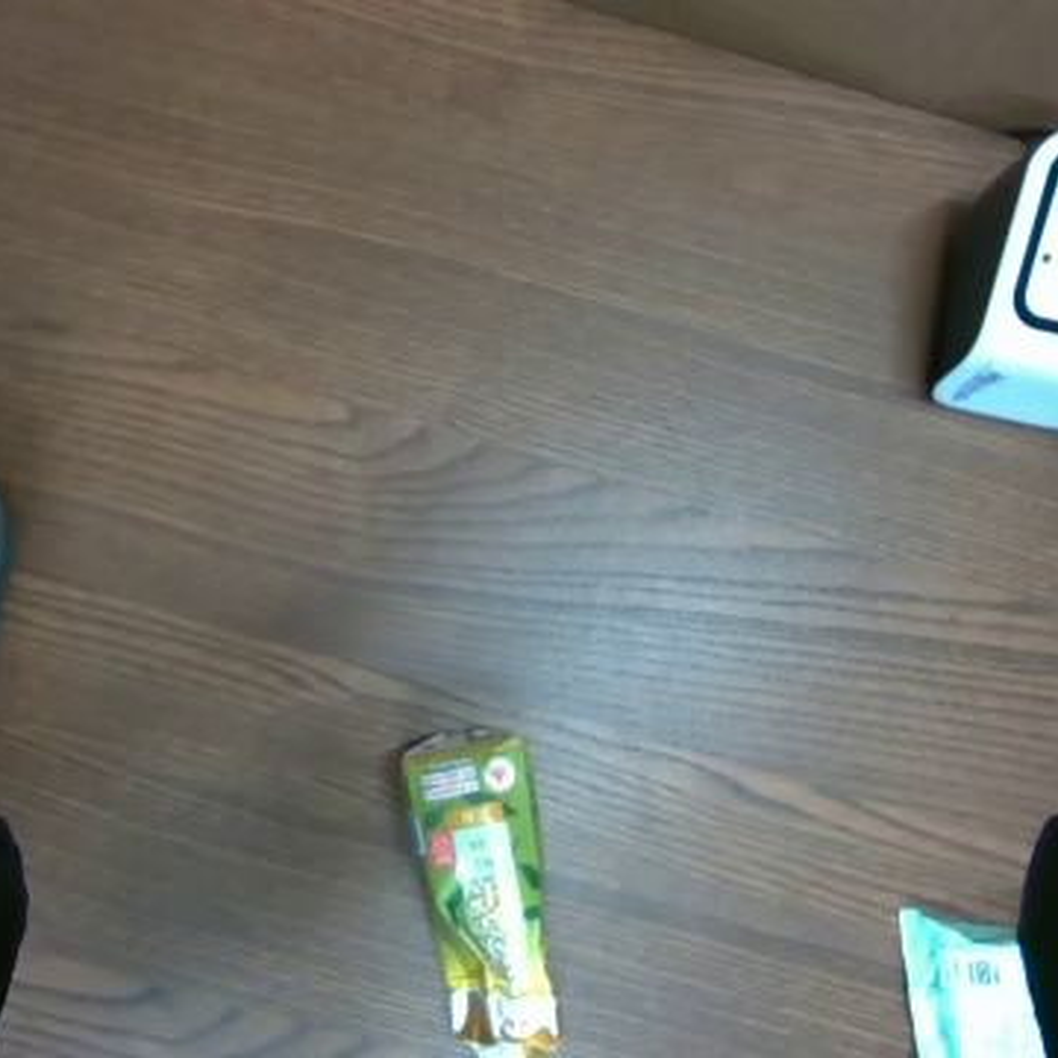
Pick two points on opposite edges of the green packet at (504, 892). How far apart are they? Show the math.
Physical size ≈ 5.1 cm
Edges: (430, 905), (546, 885)
Size in the image = √((546 - 430)² + (905 - 885)²) = 118 px
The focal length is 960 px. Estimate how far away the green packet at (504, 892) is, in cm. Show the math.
Depth = focal length × physical size / size in the image = 960 × 5.1 / 118 = 41.5 cm
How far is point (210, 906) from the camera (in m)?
0.44
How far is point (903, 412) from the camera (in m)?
0.50
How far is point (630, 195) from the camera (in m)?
0.51
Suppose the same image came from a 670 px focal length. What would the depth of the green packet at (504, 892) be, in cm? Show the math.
Depth = focal length × physical size / size in the image = 670 × 5.1 / 118 = 29.0 cm
